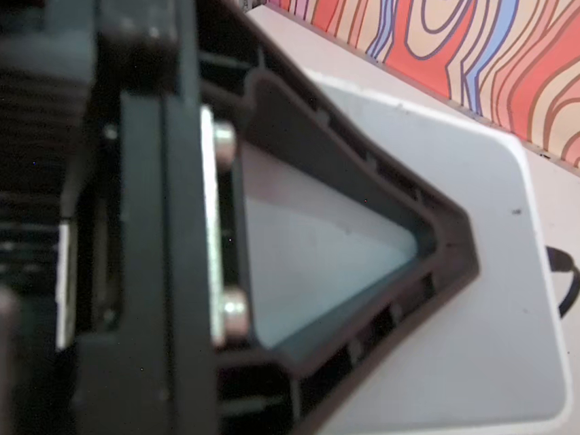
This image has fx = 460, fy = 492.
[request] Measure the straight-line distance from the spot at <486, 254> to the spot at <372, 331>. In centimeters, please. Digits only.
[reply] 4.8
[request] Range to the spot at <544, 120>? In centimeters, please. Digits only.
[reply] 49.7
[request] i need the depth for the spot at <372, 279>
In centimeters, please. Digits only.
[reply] 9.1
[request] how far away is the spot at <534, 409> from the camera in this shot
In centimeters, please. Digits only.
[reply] 10.5
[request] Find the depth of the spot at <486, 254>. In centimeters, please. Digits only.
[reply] 11.1
